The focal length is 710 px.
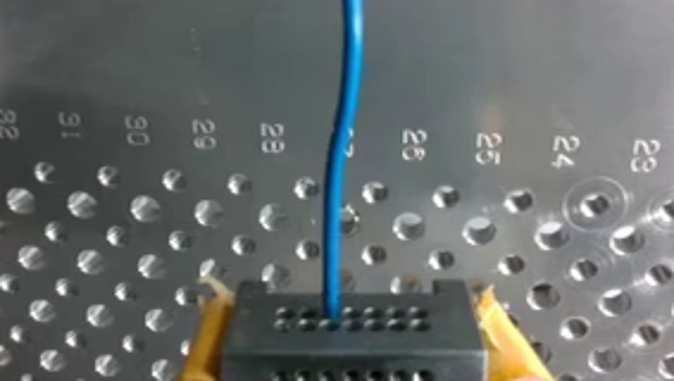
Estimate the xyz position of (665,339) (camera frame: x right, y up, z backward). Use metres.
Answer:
(0.096, -0.044, -0.208)

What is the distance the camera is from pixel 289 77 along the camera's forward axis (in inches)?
7.67

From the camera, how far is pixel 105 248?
225 millimetres

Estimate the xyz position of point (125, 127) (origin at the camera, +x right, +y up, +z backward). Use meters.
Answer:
(-0.061, 0.018, -0.208)

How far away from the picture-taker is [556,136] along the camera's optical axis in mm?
190

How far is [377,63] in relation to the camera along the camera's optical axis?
19.0cm

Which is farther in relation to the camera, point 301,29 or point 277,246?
point 277,246

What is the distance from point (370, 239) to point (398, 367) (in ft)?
0.360

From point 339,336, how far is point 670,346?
0.145 metres

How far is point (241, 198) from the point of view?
0.212 metres

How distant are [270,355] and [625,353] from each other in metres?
0.148

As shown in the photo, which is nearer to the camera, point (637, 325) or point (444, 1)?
point (444, 1)

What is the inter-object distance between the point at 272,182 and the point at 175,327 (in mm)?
64

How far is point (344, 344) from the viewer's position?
0.338 feet

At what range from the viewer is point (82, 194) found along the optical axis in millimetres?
219

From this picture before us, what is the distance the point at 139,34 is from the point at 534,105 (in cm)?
10.7

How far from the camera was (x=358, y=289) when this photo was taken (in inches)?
8.57

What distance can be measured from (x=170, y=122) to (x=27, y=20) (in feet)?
0.153

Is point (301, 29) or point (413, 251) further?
point (413, 251)

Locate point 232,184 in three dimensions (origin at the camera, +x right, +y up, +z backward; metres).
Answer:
(-0.031, 0.002, -0.210)

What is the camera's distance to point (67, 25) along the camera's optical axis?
7.83 inches
